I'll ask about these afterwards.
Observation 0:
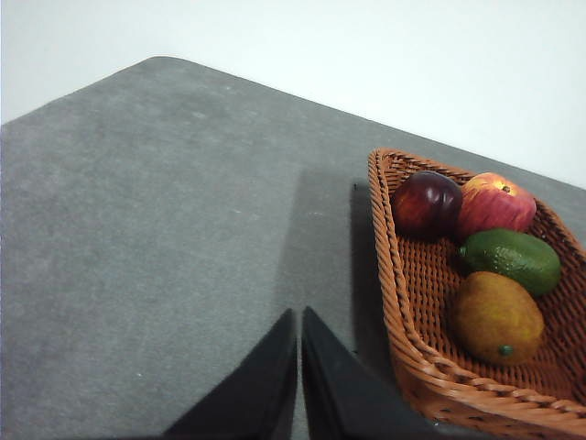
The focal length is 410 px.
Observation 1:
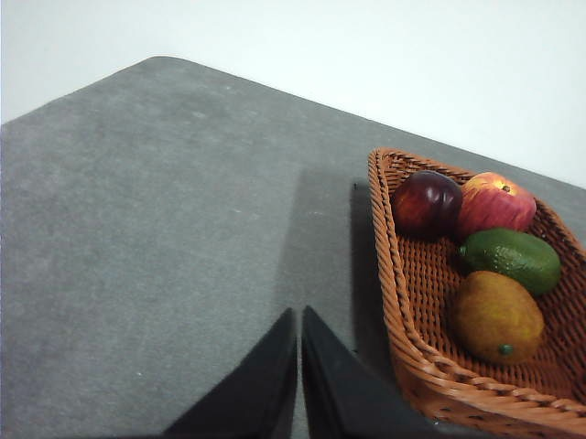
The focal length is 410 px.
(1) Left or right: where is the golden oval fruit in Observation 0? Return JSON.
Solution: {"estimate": "right"}
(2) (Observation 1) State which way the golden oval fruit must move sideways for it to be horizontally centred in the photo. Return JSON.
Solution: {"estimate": "left"}
